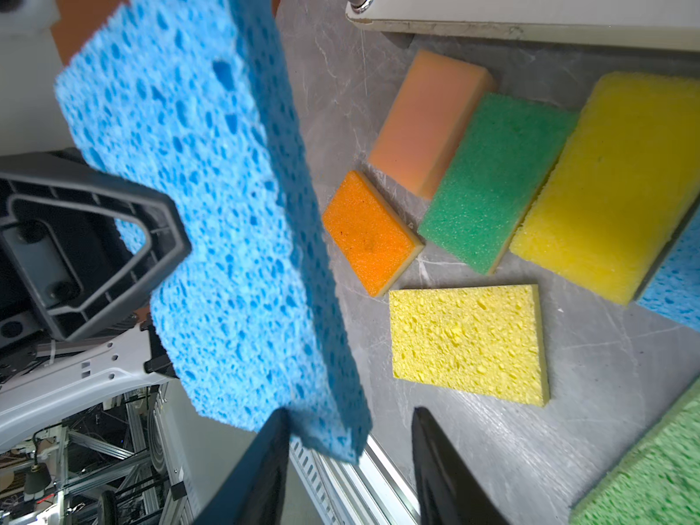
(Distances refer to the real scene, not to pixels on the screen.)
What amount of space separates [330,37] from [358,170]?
18.7 centimetres

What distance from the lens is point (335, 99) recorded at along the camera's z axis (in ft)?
1.209

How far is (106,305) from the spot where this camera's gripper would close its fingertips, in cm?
9.4

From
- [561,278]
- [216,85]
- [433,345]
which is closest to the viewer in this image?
[216,85]

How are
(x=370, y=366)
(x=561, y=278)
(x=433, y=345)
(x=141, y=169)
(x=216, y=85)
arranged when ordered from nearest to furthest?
(x=216, y=85) → (x=141, y=169) → (x=561, y=278) → (x=433, y=345) → (x=370, y=366)

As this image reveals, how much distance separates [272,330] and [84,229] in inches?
3.42

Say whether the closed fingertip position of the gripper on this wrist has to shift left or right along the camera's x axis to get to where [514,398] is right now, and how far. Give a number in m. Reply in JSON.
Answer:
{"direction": "right", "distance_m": 0.116}

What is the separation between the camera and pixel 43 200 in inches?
3.60

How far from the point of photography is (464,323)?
23.5cm

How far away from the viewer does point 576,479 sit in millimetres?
199

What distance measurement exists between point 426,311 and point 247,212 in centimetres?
21.3

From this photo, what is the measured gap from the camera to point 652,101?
16.2cm

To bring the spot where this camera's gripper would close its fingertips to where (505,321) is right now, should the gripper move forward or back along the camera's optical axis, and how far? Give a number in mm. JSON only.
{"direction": "forward", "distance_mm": 118}

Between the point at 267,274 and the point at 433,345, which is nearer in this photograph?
the point at 267,274

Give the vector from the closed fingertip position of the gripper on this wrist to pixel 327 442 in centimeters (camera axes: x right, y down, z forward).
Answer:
(-0.5, 0.4, -0.4)

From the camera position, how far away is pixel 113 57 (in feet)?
0.227

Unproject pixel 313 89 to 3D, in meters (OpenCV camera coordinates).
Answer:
(-0.051, -0.223, 0.400)

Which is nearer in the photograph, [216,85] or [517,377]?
[216,85]

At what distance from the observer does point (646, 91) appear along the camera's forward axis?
164mm

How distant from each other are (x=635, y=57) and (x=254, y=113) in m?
0.250

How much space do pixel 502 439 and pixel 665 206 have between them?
0.584ft

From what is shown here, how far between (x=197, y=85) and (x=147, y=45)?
15 millimetres

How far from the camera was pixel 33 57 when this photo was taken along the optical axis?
0.362 ft

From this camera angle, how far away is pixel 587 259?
18.1 centimetres

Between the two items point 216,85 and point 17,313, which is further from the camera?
point 17,313

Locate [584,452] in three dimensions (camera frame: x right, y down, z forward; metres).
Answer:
(0.153, 0.116, 0.196)

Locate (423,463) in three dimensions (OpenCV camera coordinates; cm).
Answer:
(2.0, 5.0, 8.1)
